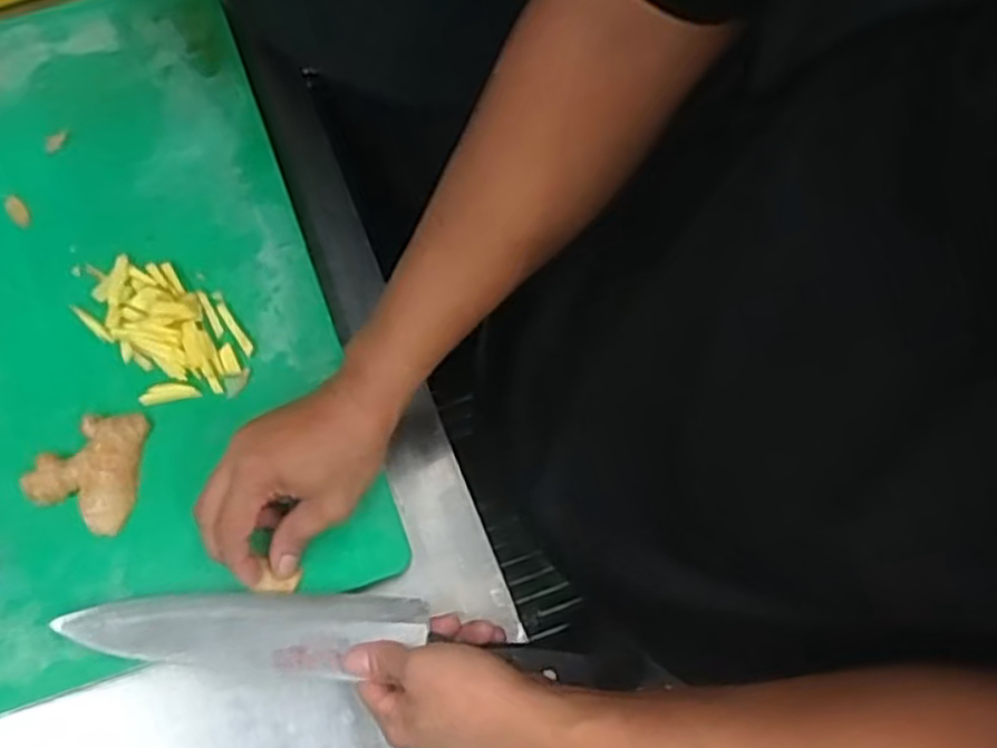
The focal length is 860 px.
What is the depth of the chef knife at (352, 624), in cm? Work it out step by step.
Opposite edges: (52, 627), (633, 646)
Physical size across the view ~ 32.8 cm
Apparent size = sqrt((633 - 52)**2 + (646 - 627)**2) = 581 px
Depth = focal length * physical size / apparent size = 860 * 32.8 / 581 = 48.6 cm
